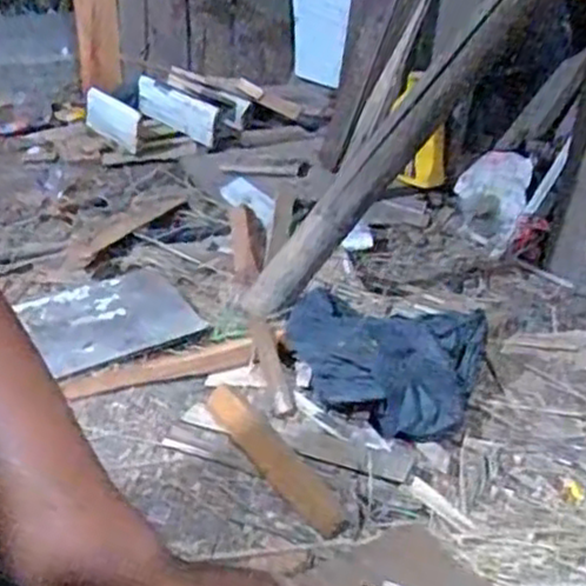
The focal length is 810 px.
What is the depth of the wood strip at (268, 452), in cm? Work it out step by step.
Endpoints: (210, 392), (342, 530)
Physical span ≈ 19.0 cm
Span in the image = √((342 − 210)² + (530 − 392)²) = 191 px
Distance from the camera = focal length × physical span ÷ span in the image = 810 × 19.0 ÷ 191 = 80.6 cm
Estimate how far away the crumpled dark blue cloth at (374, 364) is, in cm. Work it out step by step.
Endpoints: (285, 335), (487, 335)
Physical span ≈ 23.2 cm
Span in the image = 487 − 285 = 202 px
Distance from the camera = focal length × physical span ÷ span in the image = 810 × 23.2 ÷ 202 = 93.0 cm
